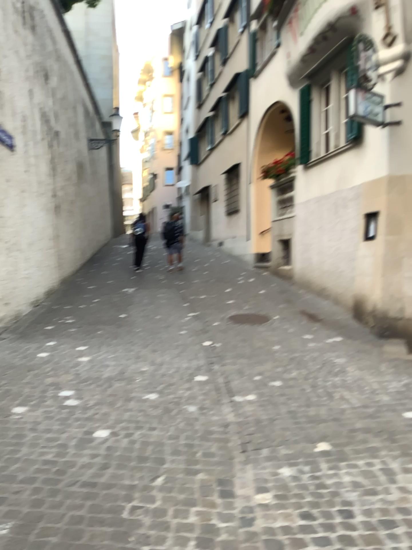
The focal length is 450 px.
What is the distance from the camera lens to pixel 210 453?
296 cm

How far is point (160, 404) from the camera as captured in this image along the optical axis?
3.85 m

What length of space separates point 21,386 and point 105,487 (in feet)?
6.13

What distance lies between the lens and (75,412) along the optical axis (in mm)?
3514

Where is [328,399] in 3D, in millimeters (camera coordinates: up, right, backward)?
(-1147, 1083, -3990)

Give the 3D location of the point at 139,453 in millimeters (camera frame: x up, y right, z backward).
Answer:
(-1178, -420, -2904)

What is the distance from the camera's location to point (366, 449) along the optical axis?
9.92 ft

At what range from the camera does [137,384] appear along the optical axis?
432 centimetres

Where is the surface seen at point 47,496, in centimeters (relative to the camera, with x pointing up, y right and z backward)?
(-118, -82, -236)

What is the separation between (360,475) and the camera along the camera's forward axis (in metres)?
2.68

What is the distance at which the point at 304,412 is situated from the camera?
3.70 m

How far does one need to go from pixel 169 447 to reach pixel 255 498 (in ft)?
2.54

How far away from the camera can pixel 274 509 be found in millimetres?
2346

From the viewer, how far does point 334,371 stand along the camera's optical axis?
486cm
